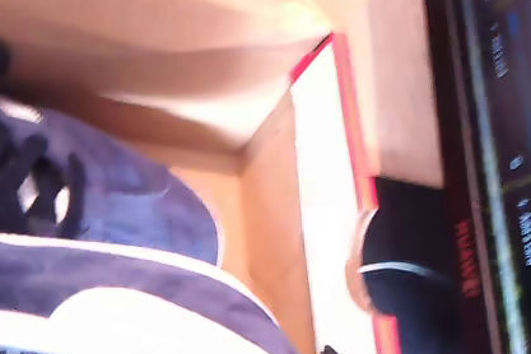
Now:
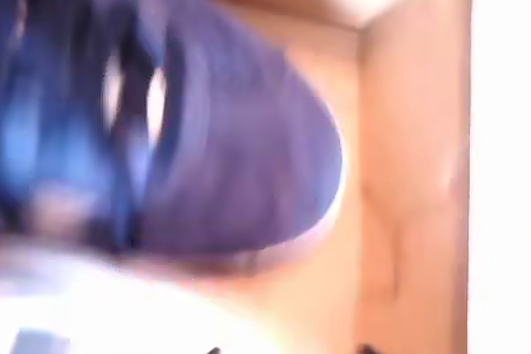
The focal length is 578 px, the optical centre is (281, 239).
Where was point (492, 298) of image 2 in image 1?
[324, 324]
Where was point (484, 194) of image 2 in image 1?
[314, 251]
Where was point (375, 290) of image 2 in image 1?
hidden
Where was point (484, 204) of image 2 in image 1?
[315, 259]
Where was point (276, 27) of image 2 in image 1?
[170, 152]
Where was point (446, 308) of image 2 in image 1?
[302, 342]
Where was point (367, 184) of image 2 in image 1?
[251, 263]
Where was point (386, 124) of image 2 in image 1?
[259, 216]
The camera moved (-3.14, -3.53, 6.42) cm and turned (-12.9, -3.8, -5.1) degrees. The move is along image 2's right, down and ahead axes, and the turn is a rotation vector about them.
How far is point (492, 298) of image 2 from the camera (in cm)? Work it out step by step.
Same point in image 1: (324, 324)
Lens distortion: small
Corrected for the turn = (324, 324) rotated by (12.9, 3.8, 5.1) degrees = (360, 199)
Parallax in x = 360 - 492 = -132 px
Pixels from centre = 360 - 281 = 79 px
Depth = (focal length * move right - pixels from centre * move ahead) / parallax = (578 * (-3.14) - 79 * 6.42) / (-132) = (-1814.92 - 507.18) / (-132) = -2322.1 / (-132) = 17.6 cm
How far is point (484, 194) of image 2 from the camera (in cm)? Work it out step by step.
Same point in image 1: (314, 251)
Lens distortion: small
Corrected for the turn = (314, 251) rotated by (12.9, 3.8, 5.1) degrees = (359, 124)
Parallax in x = 359 - 484 = -125 px
Pixels from centre = 359 - 281 = 78 px
Depth = (focal length * move right - pixels from centre * move ahead) / parallax = (578 * (-3.14) - 78 * 6.42) / (-125) = (-1814.92 - 500.76) / (-125) = -2315.68 / (-125) = 18.5 cm
